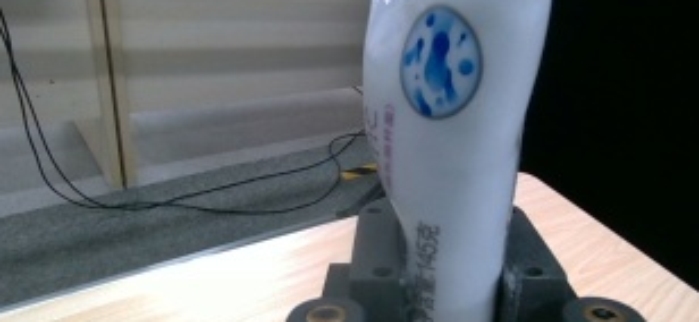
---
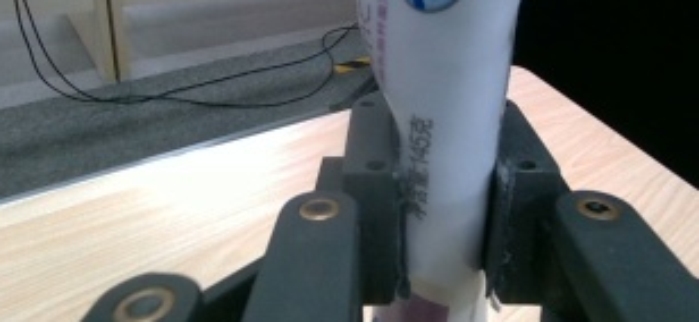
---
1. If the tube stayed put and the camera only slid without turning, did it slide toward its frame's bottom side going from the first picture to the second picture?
yes
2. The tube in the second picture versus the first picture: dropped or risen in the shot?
risen
